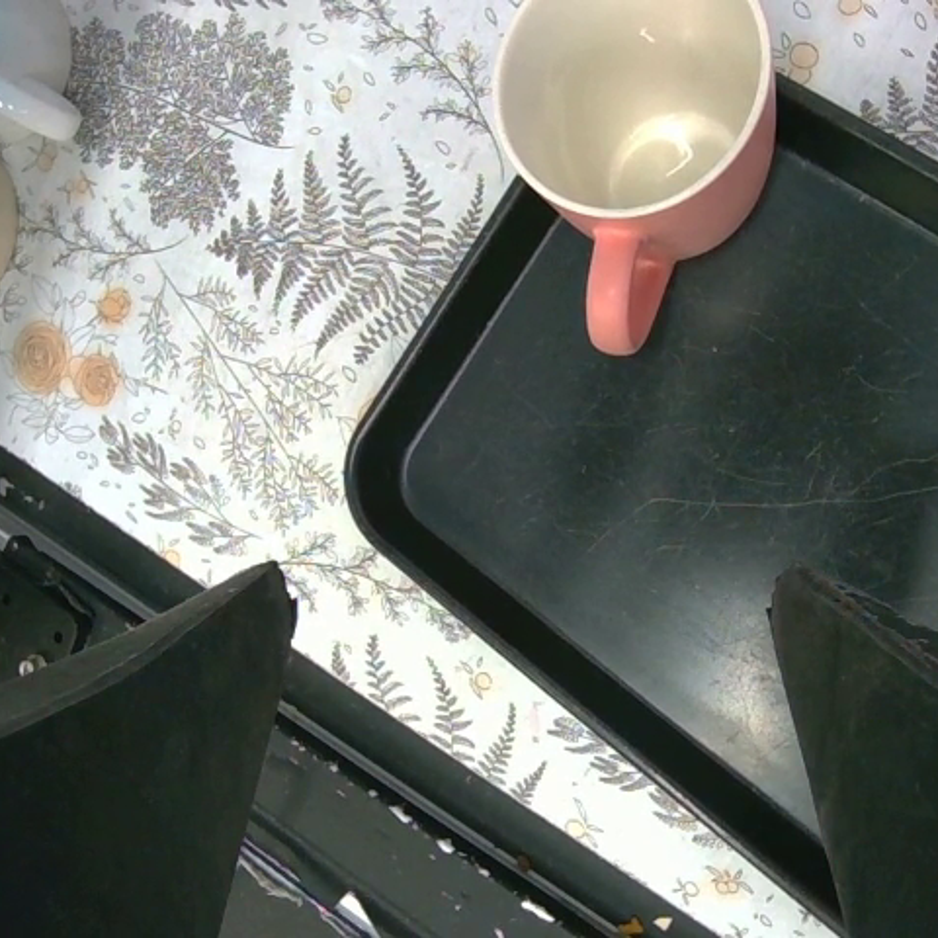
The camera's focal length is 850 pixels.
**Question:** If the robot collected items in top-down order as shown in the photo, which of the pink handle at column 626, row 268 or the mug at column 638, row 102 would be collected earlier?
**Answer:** the mug

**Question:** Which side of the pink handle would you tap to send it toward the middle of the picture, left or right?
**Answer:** right

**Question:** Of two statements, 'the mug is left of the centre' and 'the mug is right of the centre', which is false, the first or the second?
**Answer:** the first

